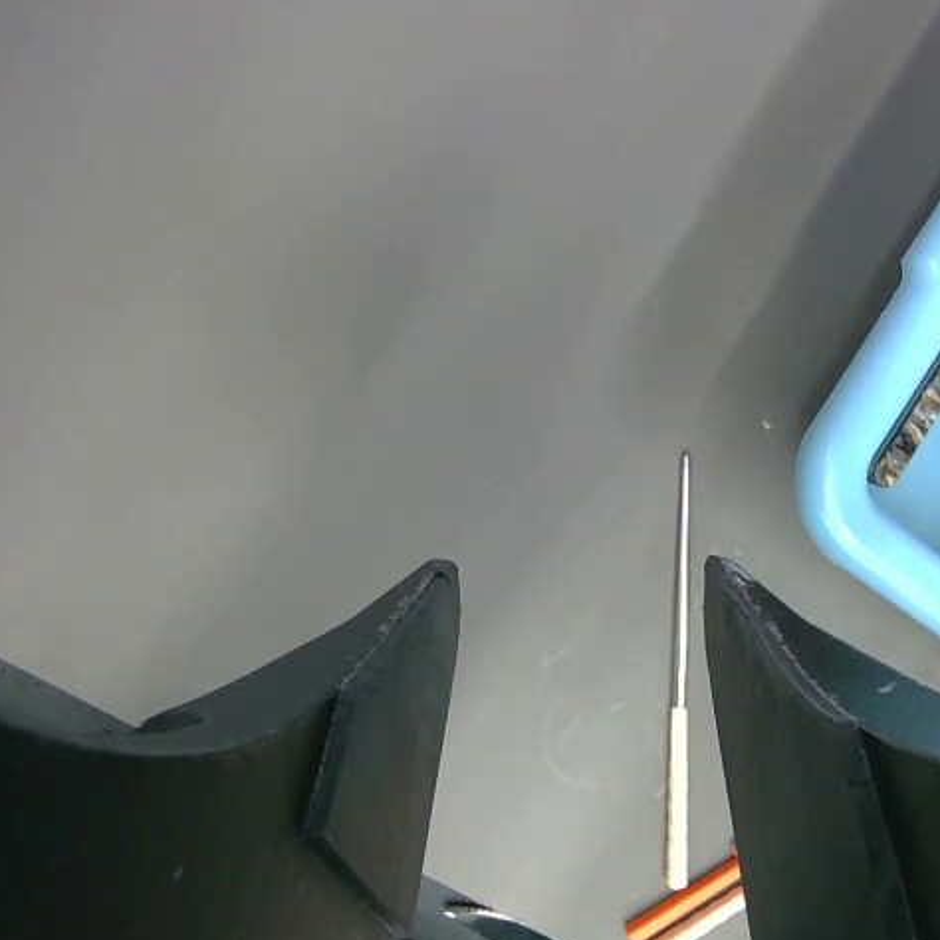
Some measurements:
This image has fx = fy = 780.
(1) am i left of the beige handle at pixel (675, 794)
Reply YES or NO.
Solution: YES
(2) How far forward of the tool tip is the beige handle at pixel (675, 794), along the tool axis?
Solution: 1.0 in
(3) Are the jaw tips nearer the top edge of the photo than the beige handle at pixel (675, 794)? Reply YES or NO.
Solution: YES
